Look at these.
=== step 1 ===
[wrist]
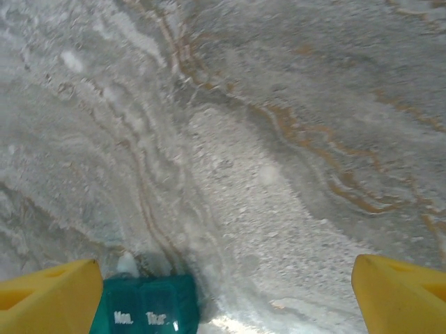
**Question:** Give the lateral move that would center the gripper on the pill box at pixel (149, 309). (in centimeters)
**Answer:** Left 4.6 cm

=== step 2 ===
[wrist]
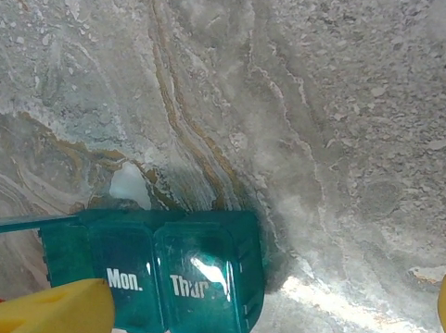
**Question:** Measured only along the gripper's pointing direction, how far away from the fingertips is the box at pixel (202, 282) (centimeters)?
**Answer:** Around 1.5 cm

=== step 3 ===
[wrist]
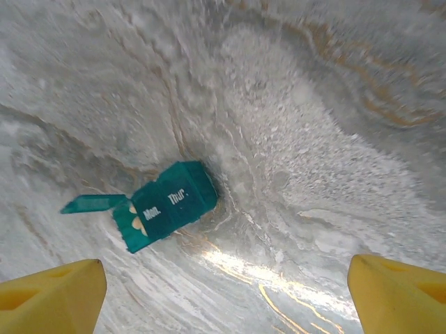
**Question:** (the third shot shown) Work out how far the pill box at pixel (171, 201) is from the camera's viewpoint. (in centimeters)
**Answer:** Around 18.8 cm

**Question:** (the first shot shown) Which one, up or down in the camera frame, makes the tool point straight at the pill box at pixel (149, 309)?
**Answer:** Down

